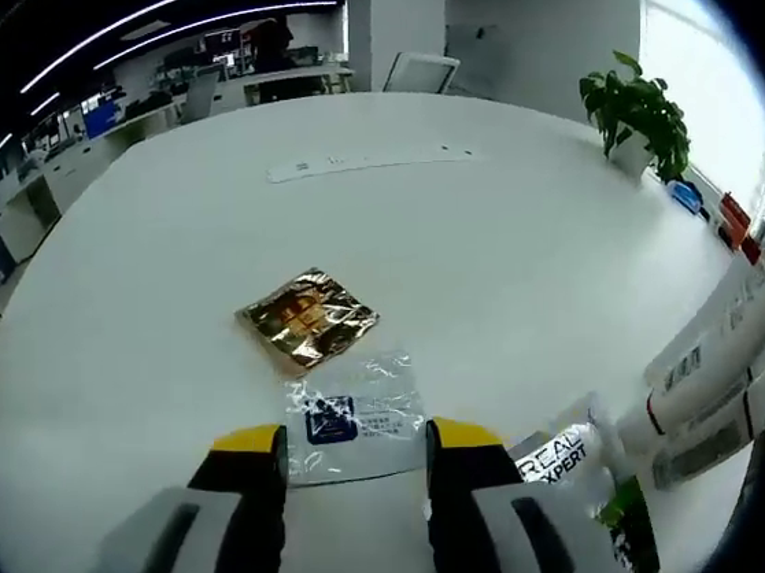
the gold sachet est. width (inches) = 2.3
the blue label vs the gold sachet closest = blue label
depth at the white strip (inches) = 12.6
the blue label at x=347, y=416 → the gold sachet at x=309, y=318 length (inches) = 2.4
